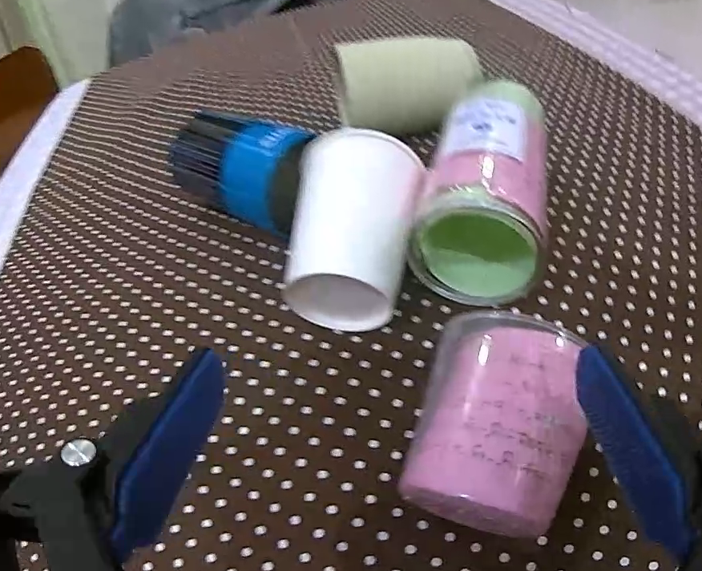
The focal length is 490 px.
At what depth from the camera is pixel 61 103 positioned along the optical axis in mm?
612

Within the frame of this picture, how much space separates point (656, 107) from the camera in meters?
0.34

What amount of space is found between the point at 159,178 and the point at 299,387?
0.835 ft

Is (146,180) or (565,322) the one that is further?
(146,180)

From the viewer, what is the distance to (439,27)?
0.53 meters

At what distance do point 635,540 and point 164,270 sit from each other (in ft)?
0.99

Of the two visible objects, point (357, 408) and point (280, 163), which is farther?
point (280, 163)

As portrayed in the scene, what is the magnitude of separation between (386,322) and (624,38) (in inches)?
18.07

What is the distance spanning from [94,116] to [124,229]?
28.9 cm

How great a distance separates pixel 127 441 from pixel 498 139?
216 millimetres

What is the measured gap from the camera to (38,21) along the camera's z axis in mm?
1660

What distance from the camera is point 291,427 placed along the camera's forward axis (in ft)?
0.73

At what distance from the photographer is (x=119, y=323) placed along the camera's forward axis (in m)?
0.29

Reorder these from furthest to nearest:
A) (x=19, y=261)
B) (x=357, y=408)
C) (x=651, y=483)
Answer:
(x=19, y=261)
(x=357, y=408)
(x=651, y=483)

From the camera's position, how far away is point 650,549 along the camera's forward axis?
147mm

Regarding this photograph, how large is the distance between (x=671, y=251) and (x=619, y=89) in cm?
20.3

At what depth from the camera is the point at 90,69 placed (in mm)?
1982

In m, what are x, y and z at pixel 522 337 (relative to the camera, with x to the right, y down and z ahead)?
(0.057, 0.018, 0.159)

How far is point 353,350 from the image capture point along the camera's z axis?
0.807 feet

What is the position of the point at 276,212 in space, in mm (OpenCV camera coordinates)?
(-42, -40, 273)

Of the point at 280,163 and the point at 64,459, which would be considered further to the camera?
the point at 280,163

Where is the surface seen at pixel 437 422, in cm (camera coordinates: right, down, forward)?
(2.8, 4.6, 16.0)

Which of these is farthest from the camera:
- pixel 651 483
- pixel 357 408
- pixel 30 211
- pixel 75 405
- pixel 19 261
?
pixel 30 211
